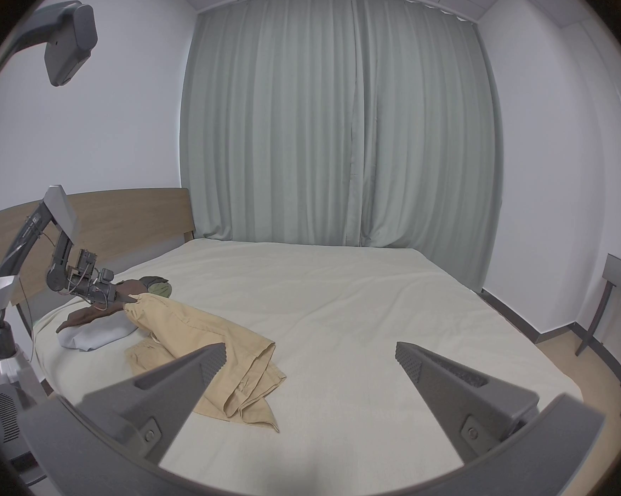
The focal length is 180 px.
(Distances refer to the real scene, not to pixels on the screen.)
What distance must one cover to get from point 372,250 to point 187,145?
176.6 centimetres

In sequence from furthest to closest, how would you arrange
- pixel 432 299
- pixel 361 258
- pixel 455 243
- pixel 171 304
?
pixel 455 243 > pixel 361 258 > pixel 432 299 > pixel 171 304

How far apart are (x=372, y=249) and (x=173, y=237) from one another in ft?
5.245

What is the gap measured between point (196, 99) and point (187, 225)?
113.2 centimetres

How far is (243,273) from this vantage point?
34.64 inches

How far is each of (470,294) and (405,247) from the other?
0.755 metres

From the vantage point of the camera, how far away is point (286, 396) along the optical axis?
0.304 metres

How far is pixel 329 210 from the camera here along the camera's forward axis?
1423 millimetres

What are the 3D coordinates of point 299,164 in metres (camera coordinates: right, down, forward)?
(-0.082, -0.641, 1.336)

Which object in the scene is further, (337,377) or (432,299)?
(432,299)

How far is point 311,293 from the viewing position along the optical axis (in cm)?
71.5

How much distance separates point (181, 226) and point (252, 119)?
1053 mm

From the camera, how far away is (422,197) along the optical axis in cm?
126.7

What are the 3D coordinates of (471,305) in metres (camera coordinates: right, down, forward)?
(0.669, 0.234, 0.588)

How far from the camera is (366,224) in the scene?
142.0 centimetres

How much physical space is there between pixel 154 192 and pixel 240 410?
148.0 centimetres

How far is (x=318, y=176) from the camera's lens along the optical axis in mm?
1343

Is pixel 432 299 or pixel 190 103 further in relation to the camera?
pixel 190 103

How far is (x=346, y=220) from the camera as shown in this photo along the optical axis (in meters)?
1.412

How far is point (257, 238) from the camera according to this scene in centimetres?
152.4

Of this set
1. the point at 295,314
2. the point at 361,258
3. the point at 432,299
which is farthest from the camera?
the point at 361,258

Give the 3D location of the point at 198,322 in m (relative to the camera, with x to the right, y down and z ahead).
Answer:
(-0.305, 0.199, 0.427)

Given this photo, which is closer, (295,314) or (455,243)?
(295,314)
